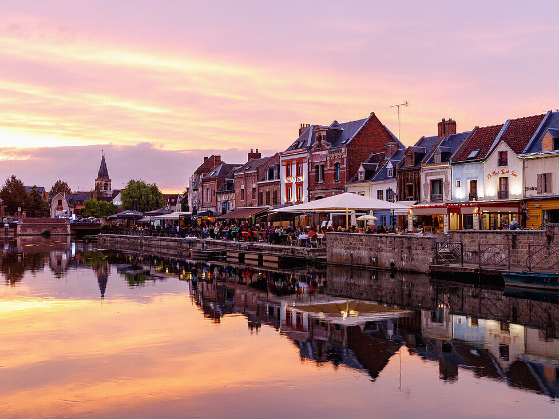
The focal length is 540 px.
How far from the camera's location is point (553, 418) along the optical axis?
8287 mm

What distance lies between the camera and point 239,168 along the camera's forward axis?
242 ft

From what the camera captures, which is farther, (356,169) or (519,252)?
(356,169)

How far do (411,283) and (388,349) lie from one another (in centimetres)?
1183

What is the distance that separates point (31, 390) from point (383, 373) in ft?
21.7

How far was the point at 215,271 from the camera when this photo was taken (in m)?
32.6

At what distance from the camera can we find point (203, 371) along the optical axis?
10837 mm

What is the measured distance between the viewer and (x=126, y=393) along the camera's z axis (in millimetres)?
9527

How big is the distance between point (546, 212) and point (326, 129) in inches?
987

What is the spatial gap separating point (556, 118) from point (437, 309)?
1059 inches

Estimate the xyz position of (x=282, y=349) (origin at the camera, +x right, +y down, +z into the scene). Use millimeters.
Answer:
(82, 3337, 12813)

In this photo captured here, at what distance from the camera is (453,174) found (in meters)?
42.7

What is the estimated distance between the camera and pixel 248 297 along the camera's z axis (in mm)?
21538

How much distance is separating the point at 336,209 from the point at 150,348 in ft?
62.3

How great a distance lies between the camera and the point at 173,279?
2886 centimetres

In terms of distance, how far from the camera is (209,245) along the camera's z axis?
46.3m

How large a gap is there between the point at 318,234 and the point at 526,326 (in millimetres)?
20751

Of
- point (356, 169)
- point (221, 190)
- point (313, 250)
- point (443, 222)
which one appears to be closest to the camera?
point (313, 250)

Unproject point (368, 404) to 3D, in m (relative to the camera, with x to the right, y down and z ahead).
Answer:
(1.50, 3.27, 9.01)

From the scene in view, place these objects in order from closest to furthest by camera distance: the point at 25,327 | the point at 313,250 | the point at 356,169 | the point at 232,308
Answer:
the point at 25,327, the point at 232,308, the point at 313,250, the point at 356,169

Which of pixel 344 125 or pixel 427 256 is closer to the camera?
pixel 427 256

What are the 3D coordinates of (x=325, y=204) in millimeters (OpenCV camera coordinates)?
(2595, -259, 30464)

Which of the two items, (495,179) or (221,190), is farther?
(221,190)
